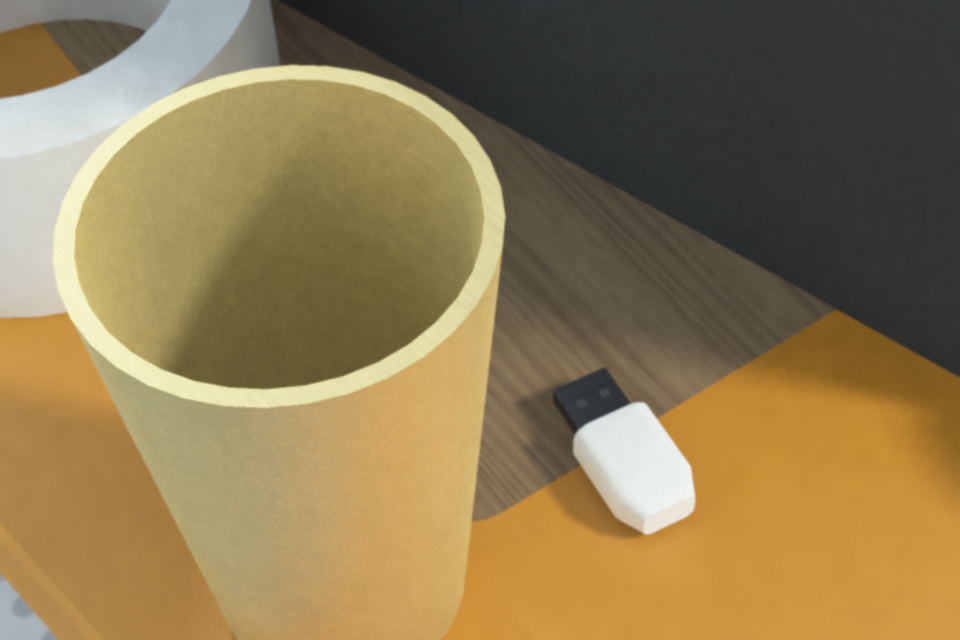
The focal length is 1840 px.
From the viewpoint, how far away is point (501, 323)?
0.384 metres

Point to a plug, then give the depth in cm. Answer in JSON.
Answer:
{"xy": [626, 453], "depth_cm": 35.1}

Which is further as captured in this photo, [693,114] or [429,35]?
[429,35]

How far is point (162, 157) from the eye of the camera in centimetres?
28.7

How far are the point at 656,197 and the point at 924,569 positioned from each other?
0.334ft

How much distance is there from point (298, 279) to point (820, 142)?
0.107 m

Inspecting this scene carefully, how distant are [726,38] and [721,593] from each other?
0.105 meters

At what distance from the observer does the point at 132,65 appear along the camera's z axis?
0.367 meters

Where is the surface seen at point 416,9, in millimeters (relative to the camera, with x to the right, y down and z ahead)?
(-14, -70, 413)

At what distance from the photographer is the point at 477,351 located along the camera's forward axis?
0.270 meters

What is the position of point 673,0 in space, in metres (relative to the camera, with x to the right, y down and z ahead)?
(0.037, -0.062, 0.354)

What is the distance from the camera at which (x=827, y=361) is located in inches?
14.80

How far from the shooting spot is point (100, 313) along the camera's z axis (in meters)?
0.275

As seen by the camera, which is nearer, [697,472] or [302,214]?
[302,214]

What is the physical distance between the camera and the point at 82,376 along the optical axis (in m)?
0.380

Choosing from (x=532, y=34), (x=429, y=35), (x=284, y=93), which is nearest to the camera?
(x=284, y=93)

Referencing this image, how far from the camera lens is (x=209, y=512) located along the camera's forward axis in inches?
11.07

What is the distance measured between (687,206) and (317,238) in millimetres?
111
